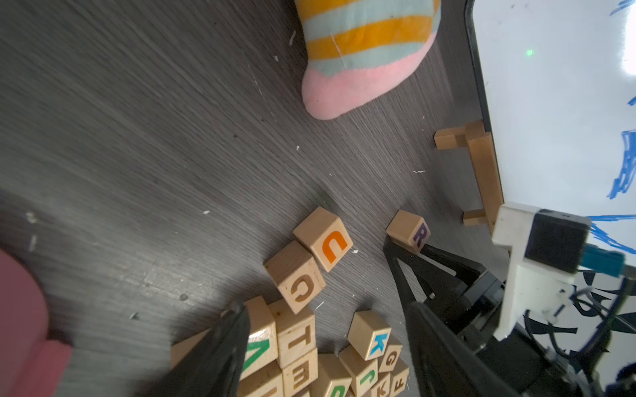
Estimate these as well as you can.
Input: To centre the wooden easel, which direction would be counterproductive to pan, left or right?
(a) right (b) left
Output: (b)
Input: After spinning the image a full circle, would the wooden easel lie right or left of centre?
(a) left (b) right
Output: (b)
Input: If this photo were rotated 180 degrees, which would then sit nearer the top edge, the pink plush toy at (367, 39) or the wooden easel?
(a) the pink plush toy (b) the wooden easel
Output: (b)
Input: Which of the pink plush toy or the wooden easel would a wiper moving upward from the image's bottom border reach sooner?
(a) the wooden easel (b) the pink plush toy
Output: (a)
Input: A gripper starting at the camera moves straight at a fixed speed. Which of the pink plush toy or the wooden easel takes more time to reach?
(a) the wooden easel (b) the pink plush toy
Output: (a)
Input: If an ultrasonic sensor beside the lens pinged both, which echo would return first: the block at (321, 233) or the pink plush toy?
(a) the block (b) the pink plush toy
Output: (b)
